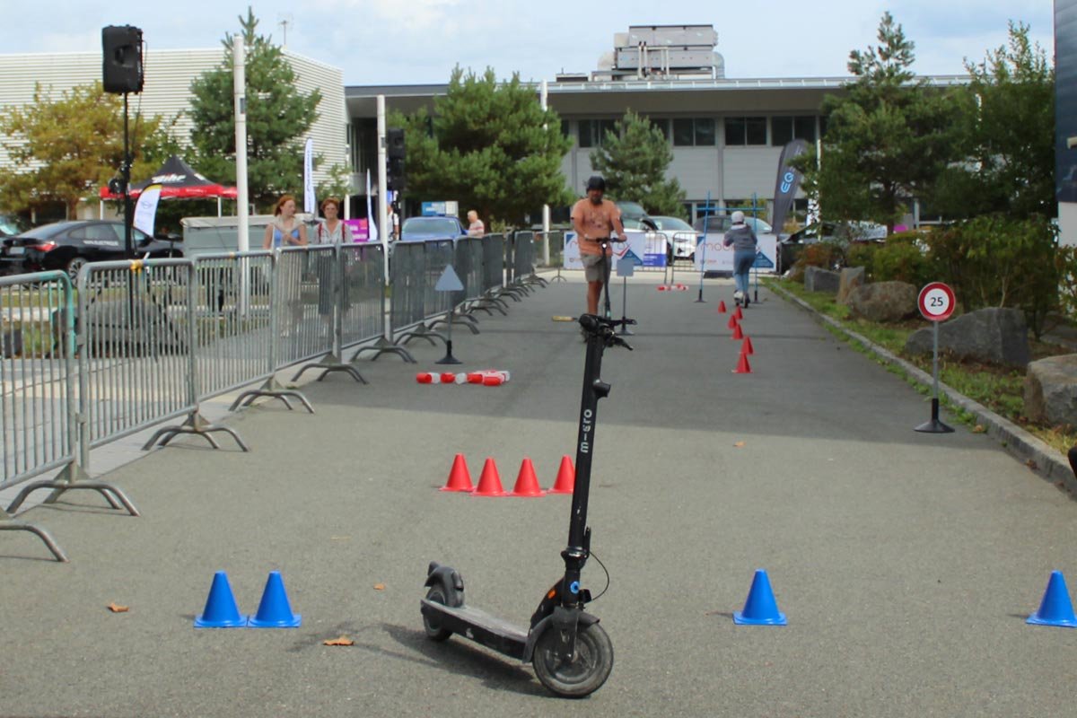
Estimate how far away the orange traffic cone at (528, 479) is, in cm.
879.7
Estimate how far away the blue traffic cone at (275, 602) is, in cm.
582.8
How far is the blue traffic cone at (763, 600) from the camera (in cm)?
594.9
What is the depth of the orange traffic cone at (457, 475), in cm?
893.0
